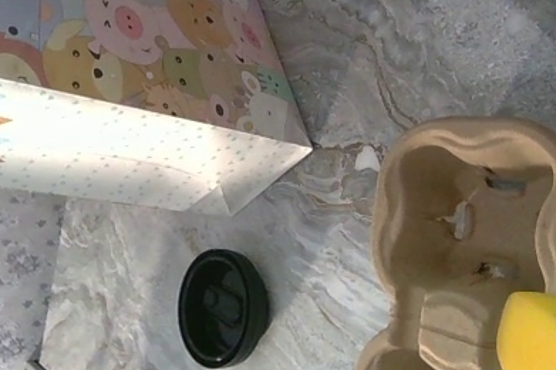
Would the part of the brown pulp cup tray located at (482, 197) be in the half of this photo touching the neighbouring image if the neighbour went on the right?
yes
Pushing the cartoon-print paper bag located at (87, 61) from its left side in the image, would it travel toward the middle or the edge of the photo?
the middle
